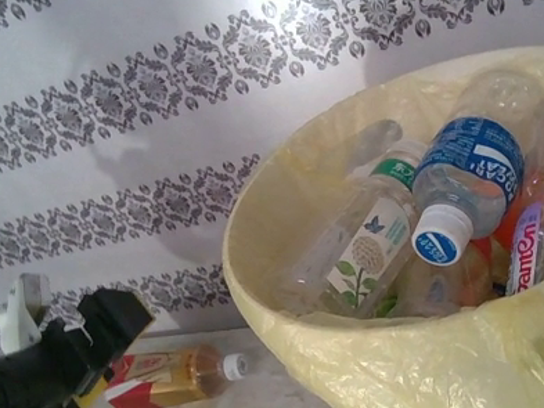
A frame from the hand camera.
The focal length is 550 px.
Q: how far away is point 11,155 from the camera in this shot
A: About 27.2 inches from the camera.
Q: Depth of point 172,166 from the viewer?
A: It's 24.7 inches away.
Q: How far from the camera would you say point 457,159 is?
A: The camera is 12.4 inches from point 457,159.
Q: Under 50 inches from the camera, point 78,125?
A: yes
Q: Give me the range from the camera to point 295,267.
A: Around 12.5 inches.
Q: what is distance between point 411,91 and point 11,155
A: Best guess: 19.6 inches.
